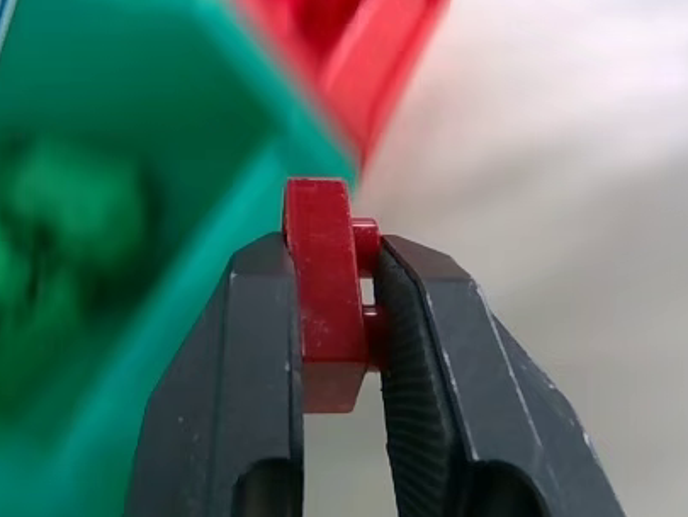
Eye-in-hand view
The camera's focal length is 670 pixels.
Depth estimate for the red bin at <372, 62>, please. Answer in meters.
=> 0.217 m or so.
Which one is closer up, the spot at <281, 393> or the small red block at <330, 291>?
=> It looks like the spot at <281, 393> is nearer.
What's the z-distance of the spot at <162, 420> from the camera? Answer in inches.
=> It's roughly 2.5 in from the lens.
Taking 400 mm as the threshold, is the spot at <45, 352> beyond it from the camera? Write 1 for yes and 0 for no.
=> 0
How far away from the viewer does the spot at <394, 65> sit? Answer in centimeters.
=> The spot at <394, 65> sits about 22.8 cm away.
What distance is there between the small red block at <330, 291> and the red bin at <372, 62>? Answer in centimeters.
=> approx 14.3 cm
